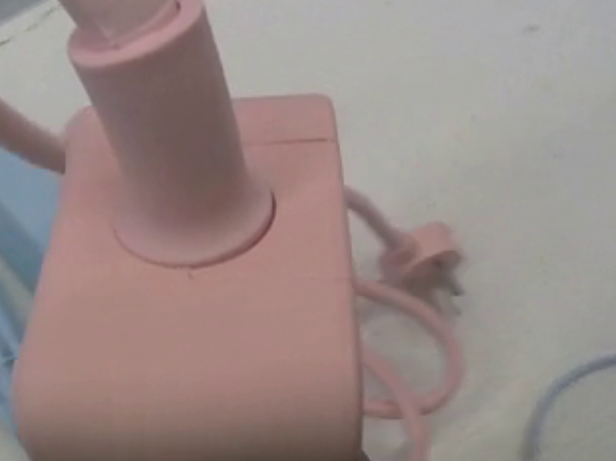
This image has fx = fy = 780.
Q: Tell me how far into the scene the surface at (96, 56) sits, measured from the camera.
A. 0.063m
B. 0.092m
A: A
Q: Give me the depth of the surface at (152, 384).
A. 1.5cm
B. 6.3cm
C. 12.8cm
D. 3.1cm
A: B
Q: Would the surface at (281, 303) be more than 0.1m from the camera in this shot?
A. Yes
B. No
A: B
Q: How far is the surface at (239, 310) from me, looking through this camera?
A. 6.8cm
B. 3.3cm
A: A
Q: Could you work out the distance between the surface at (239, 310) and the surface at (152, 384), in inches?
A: 0.4in
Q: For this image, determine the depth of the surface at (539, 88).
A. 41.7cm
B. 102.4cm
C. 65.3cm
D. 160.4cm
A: A
